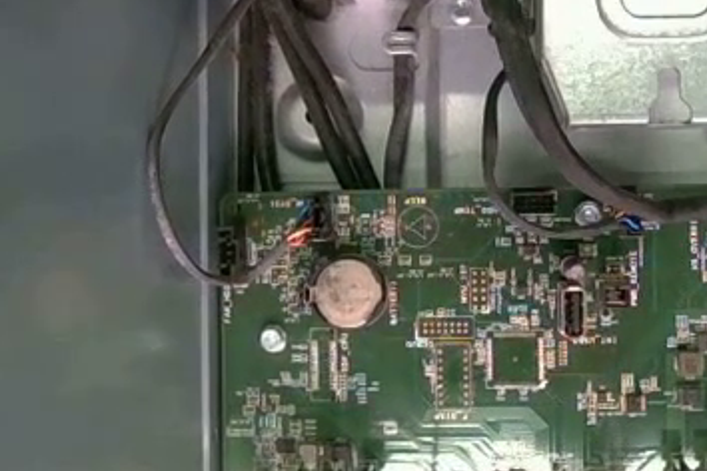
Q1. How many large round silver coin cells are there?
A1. One

Q2. Is the coin battery @ (350, 290)'s width under 0.01 m? Answer yes or no.
A2. no

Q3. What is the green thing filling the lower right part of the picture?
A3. A circuit board

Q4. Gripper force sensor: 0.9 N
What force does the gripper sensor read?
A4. 0.9 N

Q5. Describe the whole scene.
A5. The inside of a metal case is seen from above, with a green circuit board covered in small parts, a round silver battery and connectors. Dark cables run down from the top to the board, and a plain grey surface fills the left side.

